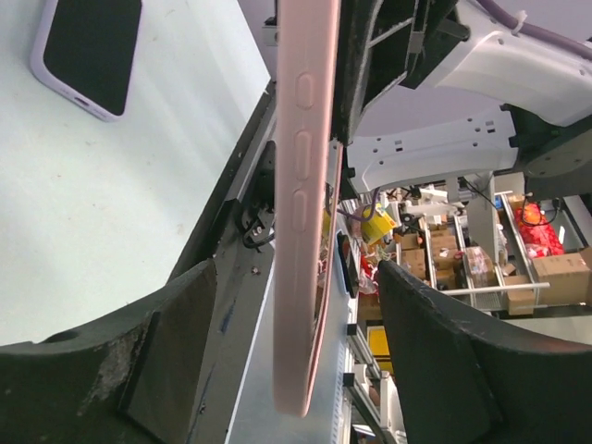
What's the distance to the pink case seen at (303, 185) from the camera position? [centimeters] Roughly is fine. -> approximately 9 cm
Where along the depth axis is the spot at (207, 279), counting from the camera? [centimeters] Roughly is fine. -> approximately 14 cm
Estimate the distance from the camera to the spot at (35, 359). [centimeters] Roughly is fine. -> approximately 5 cm
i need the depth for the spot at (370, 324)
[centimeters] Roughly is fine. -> approximately 420 cm
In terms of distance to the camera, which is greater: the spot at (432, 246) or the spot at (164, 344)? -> the spot at (432, 246)
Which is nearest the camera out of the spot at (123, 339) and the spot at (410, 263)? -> the spot at (123, 339)
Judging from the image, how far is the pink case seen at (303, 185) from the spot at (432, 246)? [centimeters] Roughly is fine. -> approximately 455 cm
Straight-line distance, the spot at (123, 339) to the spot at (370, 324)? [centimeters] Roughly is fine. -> approximately 437 cm
